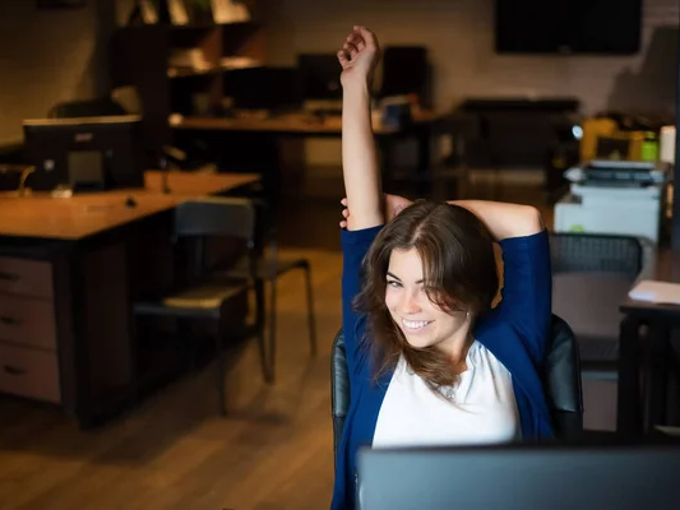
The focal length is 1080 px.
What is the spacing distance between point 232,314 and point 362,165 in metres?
3.50

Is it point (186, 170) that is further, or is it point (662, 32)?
point (662, 32)

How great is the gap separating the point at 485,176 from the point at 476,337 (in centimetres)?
856

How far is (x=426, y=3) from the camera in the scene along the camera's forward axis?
10.4 meters

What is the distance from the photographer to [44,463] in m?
3.89

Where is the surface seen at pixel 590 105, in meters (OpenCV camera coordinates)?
(2.34, -1.40, 10.12)

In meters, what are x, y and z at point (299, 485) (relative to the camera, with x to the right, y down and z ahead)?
(-0.14, 0.79, 3.70)

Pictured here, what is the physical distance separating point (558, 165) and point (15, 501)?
6360mm

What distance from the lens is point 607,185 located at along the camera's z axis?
161 inches

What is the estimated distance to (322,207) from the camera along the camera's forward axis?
9.15 metres

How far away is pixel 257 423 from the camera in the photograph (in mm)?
4278

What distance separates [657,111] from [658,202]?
6.26 metres

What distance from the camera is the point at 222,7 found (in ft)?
29.2

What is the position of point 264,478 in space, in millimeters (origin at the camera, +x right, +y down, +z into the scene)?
(-262, 779, 3757)

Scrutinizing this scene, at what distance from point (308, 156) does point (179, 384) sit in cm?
641

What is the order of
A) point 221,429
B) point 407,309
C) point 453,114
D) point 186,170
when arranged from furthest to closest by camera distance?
1. point 453,114
2. point 186,170
3. point 221,429
4. point 407,309

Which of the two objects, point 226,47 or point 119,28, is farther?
point 226,47

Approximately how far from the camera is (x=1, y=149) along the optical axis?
608 centimetres

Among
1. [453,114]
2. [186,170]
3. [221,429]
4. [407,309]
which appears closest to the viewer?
[407,309]

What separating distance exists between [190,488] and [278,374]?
48.7 inches

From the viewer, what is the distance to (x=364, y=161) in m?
1.85

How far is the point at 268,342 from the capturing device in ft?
17.5

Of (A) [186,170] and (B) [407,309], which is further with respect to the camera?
(A) [186,170]
